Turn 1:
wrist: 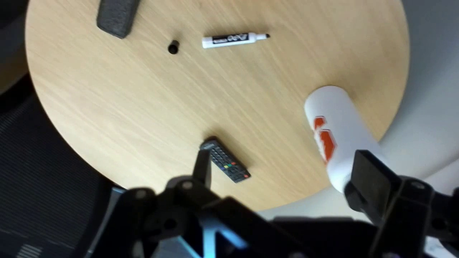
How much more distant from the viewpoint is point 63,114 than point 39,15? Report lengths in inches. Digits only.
4.8
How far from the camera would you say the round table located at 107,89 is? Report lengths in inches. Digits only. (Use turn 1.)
20.8
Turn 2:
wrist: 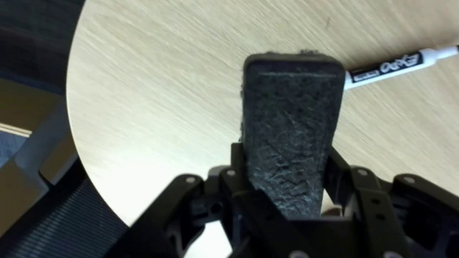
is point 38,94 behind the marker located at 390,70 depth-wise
Yes.
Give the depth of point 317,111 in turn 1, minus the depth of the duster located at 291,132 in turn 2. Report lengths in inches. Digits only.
13.9
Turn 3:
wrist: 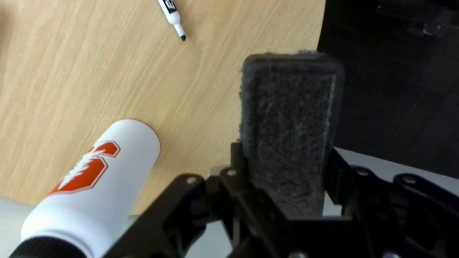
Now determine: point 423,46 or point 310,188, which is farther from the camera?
point 423,46
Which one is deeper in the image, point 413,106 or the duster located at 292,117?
point 413,106
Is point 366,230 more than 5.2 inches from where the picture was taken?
No.
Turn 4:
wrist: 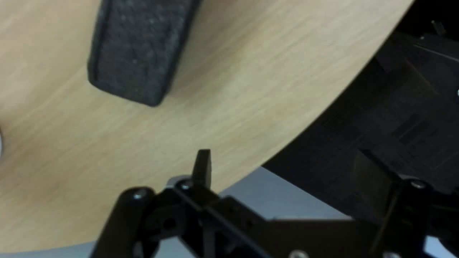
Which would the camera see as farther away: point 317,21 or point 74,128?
point 74,128
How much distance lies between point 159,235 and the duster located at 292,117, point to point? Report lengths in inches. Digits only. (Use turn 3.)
3.4
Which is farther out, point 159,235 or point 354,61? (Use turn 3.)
point 354,61
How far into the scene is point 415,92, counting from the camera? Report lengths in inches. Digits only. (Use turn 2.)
10.9
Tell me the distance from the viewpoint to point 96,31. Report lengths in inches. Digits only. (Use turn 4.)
6.3
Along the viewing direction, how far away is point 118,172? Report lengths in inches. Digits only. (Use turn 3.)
13.1
